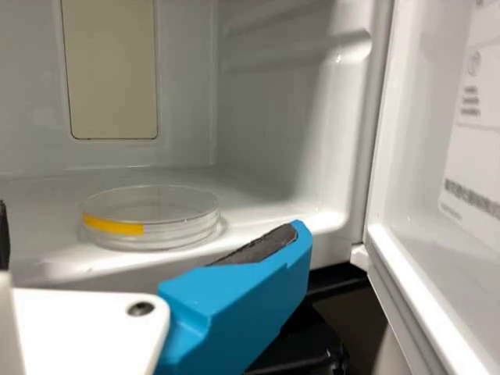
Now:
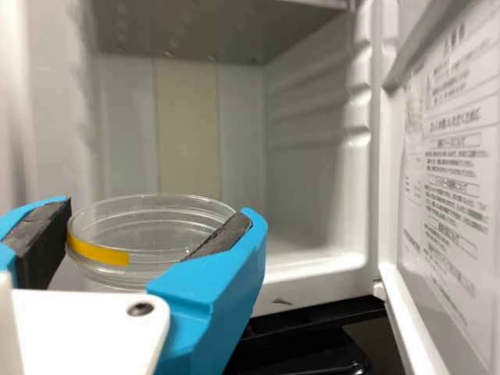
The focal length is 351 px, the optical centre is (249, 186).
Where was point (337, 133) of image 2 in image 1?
[321, 44]
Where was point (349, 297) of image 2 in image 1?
[323, 266]
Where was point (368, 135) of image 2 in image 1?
[368, 44]
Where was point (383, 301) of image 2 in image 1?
[366, 272]
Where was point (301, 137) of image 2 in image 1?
[267, 53]
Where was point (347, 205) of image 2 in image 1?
[326, 145]
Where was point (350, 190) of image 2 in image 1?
[333, 125]
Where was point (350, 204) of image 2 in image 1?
[331, 144]
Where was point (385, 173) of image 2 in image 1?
[387, 102]
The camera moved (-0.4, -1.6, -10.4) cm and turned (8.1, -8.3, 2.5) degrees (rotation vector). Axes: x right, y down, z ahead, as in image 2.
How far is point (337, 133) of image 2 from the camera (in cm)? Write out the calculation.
In image 1: (321, 44)
Lens distortion: small
Corrected for the turn = (321, 44) rotated by (-8.1, 8.3, -2.5) degrees = (366, 91)
Parallax in y = 91 - 133 = -42 px
Pixels from centre = 91 - 186 = -95 px
Depth = (focal length * move down - pixels from centre * move ahead) / parallax = (351 * (-1.6) - (-95) * (-10.4)) / (-42) = (-561.6 - 988) / (-42) = -1549.6 / (-42) = 36.9 cm
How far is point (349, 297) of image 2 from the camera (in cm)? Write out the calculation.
In image 1: (323, 266)
Lens distortion: small
Corrected for the turn = (323, 266) rotated by (-8.1, 8.3, -2.5) degrees = (388, 320)
Parallax in x = 388 - 349 = 39 px
Pixels from centre = 388 - 249 = 139 px
Depth = (focal length * move right - pixels from centre * move ahead) / parallax = (351 * (-0.4) - 139 * (-10.4)) / 39 = (-140.4 - (-1445.6)) / 39 = 1305.2 / 39 = 33.5 cm
